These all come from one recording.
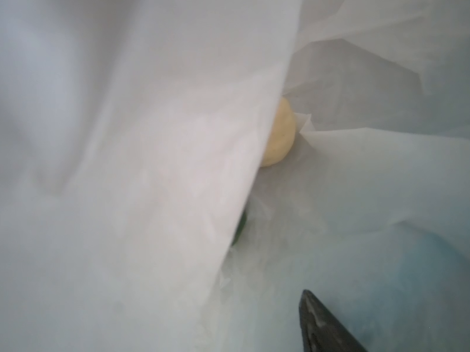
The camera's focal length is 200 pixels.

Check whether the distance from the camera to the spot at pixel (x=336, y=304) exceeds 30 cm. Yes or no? no
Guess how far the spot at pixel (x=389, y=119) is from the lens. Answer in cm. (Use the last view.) 18.5 cm
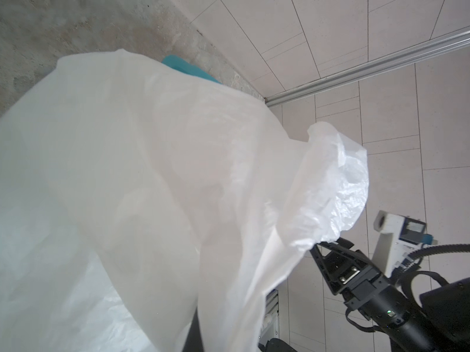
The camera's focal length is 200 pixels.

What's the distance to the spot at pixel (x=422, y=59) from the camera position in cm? 67.9 cm
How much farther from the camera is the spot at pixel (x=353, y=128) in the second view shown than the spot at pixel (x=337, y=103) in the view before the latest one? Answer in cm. 55.3 cm
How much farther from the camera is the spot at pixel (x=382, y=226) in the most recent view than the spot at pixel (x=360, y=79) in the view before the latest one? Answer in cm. 11.7 cm
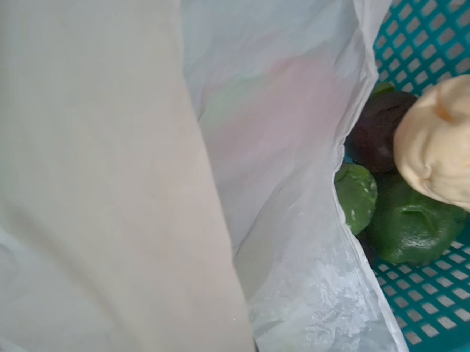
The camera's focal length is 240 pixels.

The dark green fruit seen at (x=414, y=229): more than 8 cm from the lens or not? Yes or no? yes
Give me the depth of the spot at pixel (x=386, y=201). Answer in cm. 18.5 cm
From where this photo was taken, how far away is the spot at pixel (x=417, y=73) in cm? 21.5 cm
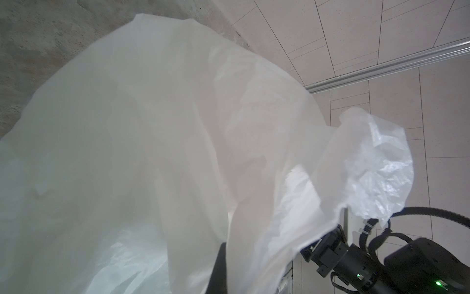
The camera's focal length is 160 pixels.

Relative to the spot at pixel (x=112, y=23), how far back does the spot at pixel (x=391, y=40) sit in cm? 28.7 cm
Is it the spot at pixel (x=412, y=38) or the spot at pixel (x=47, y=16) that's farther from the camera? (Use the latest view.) the spot at pixel (x=412, y=38)
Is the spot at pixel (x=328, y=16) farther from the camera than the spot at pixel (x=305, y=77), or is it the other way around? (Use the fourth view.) the spot at pixel (x=305, y=77)
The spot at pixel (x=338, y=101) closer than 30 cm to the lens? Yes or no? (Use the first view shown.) yes
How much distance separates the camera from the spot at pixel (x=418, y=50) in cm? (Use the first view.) 18.9 cm
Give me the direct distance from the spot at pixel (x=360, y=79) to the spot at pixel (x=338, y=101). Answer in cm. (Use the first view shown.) 2.6 cm
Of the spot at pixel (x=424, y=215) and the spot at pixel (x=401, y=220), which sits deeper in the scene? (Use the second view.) the spot at pixel (x=424, y=215)
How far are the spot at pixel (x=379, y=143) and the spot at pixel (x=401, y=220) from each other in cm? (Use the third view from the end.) 49.8 cm
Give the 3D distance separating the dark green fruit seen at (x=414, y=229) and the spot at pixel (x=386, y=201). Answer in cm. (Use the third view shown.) 2.6 cm
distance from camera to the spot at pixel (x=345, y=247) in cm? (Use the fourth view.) 26.0 cm
